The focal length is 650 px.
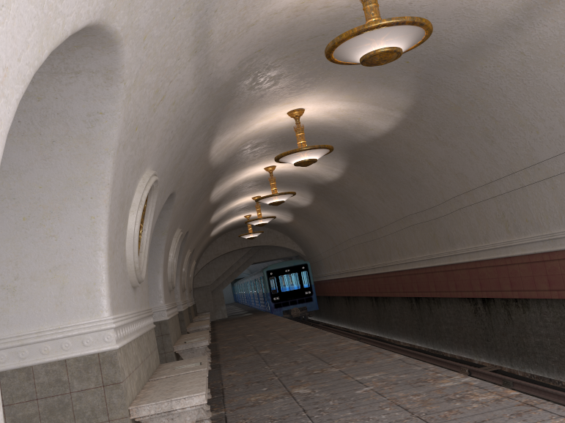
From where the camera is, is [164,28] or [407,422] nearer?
[164,28]

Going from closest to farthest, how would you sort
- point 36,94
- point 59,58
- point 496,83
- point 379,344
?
point 59,58 < point 36,94 < point 496,83 < point 379,344

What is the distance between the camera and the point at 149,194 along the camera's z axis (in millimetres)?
7045

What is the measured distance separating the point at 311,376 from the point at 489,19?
4.70 meters

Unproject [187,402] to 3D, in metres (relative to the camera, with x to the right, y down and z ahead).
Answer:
(-0.75, 1.50, 5.07)

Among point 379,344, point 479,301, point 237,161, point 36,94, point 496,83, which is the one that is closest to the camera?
point 36,94

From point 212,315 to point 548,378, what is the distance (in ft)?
73.2

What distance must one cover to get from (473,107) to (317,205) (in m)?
11.5

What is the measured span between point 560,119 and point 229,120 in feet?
14.5

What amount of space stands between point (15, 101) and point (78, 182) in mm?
2371

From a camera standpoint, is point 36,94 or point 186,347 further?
point 186,347

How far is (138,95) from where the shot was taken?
194 inches

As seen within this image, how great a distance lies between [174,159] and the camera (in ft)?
26.8

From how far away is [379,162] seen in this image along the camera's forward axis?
1347cm

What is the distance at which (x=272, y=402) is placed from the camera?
6875 mm

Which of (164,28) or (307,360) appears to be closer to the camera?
(164,28)

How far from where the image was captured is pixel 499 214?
1045 cm

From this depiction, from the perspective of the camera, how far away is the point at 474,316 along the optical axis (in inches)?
493

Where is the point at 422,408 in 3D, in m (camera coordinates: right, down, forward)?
(1.16, 1.64, 5.37)

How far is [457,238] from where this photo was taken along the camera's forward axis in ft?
40.6

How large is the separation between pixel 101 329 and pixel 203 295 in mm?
26222

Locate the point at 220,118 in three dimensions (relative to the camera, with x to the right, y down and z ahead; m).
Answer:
(-0.85, -1.28, 9.00)

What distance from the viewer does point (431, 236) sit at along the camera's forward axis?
1371cm
